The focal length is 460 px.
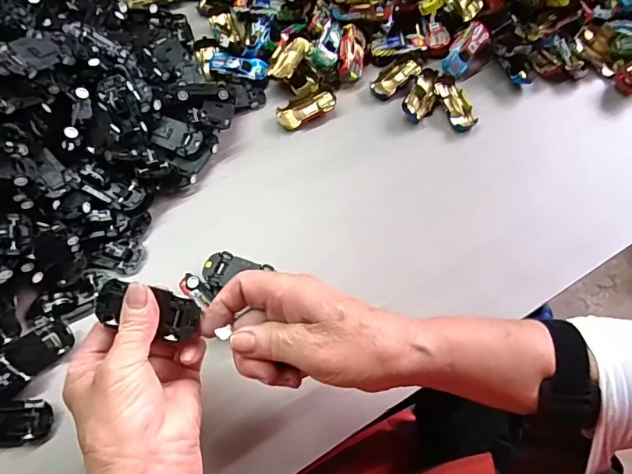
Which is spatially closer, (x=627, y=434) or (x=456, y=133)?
(x=627, y=434)

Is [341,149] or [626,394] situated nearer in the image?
[626,394]

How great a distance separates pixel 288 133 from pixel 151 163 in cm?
13.9

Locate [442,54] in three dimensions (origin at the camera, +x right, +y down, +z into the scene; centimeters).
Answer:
(14.0, -20.3, 50.2)

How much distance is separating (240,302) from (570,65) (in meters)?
0.441

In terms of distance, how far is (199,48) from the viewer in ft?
1.689

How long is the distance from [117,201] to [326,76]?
0.805 ft

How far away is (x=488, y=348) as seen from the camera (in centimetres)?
27.8

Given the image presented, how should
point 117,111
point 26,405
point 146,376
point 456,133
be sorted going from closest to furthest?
point 146,376 → point 26,405 → point 117,111 → point 456,133

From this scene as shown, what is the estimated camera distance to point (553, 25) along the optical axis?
0.503 m

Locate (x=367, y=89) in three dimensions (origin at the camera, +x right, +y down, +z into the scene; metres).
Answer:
(0.056, -0.160, 0.495)

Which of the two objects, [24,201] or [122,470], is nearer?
[122,470]

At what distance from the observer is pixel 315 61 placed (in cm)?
49.4

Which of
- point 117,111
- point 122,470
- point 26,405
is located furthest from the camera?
point 117,111

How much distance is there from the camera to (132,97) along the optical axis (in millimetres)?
430

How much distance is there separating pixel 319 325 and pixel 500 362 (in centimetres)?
11.2

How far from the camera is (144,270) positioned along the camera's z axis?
16.67 inches

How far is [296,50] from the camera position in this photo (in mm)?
500

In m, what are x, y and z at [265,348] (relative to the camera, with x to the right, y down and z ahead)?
(-0.030, 0.068, 0.284)

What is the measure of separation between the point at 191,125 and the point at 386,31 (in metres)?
0.241

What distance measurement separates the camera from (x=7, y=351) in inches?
14.59

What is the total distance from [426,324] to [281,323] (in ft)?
0.295

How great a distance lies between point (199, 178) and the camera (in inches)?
18.15
